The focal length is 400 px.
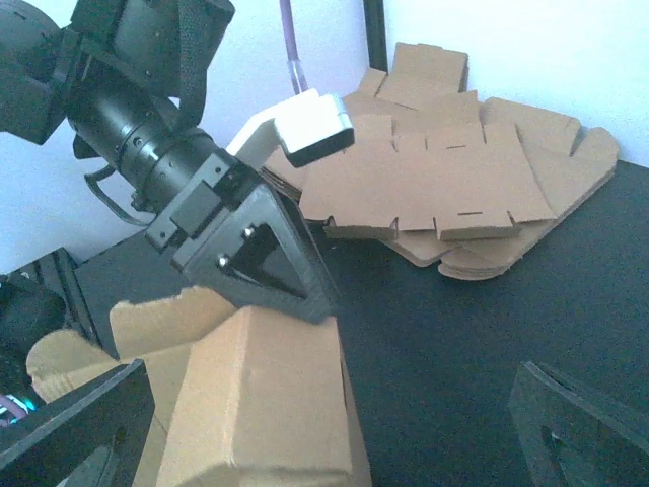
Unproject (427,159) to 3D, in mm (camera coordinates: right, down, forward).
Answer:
(171, -135, 632)

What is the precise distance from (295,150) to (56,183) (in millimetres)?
571

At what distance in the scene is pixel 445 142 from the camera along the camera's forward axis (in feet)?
2.16

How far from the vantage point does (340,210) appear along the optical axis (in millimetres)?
562

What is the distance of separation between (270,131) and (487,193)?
0.41 meters

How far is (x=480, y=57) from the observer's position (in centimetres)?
69.9

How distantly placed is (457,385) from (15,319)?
405 millimetres

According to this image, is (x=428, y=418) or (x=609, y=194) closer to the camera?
(x=428, y=418)

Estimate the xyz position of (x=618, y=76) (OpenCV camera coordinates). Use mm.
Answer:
(415, -234, 547)

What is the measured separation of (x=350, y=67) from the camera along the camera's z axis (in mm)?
867

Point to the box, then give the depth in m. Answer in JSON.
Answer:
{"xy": [255, 397], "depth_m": 0.177}

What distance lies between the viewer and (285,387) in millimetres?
186

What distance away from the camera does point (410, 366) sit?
39.5 cm

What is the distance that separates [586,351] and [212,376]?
1.162ft

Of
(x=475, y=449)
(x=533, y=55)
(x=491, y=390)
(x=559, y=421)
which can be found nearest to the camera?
(x=559, y=421)

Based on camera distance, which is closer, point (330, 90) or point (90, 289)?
point (90, 289)

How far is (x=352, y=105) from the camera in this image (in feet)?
2.79

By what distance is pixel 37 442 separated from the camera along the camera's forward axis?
5.9 cm
